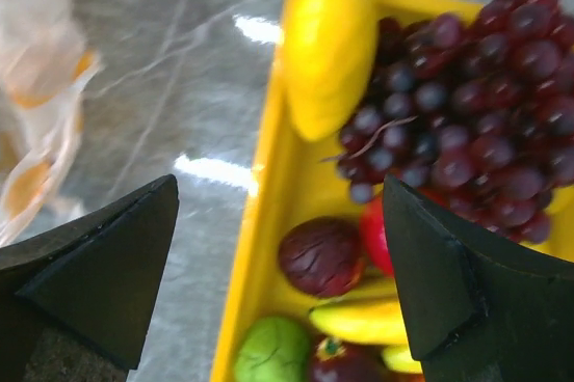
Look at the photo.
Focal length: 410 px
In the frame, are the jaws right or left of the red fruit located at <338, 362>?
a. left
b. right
a. left
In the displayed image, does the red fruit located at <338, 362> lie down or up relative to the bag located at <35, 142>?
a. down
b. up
a. down
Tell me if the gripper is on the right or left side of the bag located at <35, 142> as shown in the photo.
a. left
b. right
b. right
